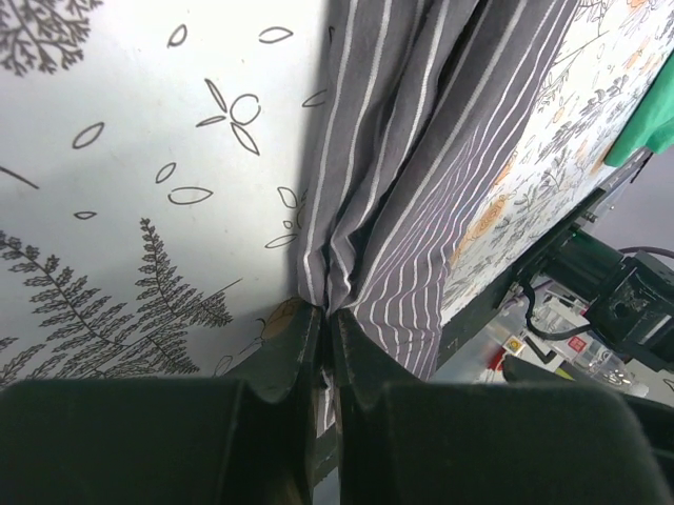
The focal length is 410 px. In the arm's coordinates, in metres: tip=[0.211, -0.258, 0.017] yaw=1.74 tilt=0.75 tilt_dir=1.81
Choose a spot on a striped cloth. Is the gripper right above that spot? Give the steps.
Striped cloth: at (436, 79)
Spot straight below the gripper: (316, 298)
Offset right in the image ~ 0.026 m
Offset up in the image ~ 0.079 m
Image right, in the arm's axes = (cos(yaw), sin(yaw)) = (cos(1.74), sin(1.74)) = (-0.168, 0.986)
Image up, in the arm's axes = (-sin(yaw), cos(yaw)) = (-0.986, -0.168)
Move = offset right * image right + offset up * image up = 0.026 * (-0.168, 0.986) + 0.079 * (-0.986, -0.168) = (-0.082, 0.012) m
Target = tip + move = (0.211, -0.258) + (-0.082, 0.012) = (0.129, -0.246) m
Length of the move = sqrt((-0.082)**2 + 0.012**2) = 0.083 m
Lined up (within 0.02 m)? 0.083 >= 0.02, so no
